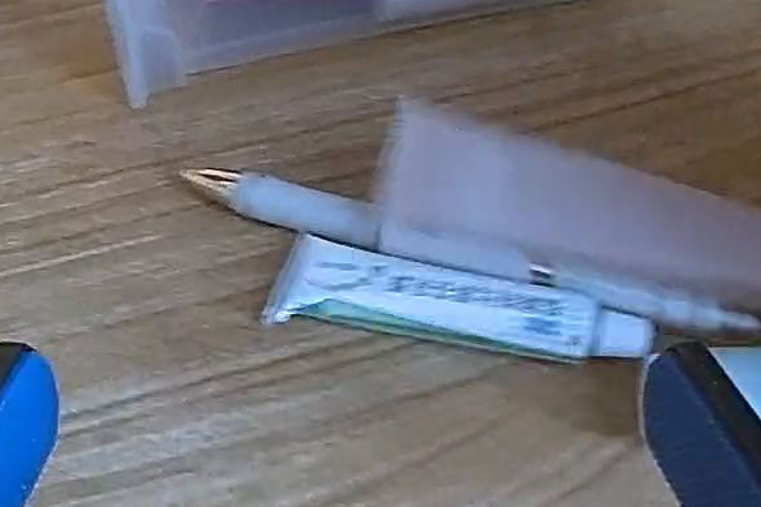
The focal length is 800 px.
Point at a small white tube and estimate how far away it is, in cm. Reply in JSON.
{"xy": [334, 283], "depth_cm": 17.5}
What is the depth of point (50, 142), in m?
0.22
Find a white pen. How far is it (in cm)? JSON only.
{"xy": [275, 201], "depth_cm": 19.3}
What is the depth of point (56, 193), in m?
0.20
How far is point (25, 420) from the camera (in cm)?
9.6
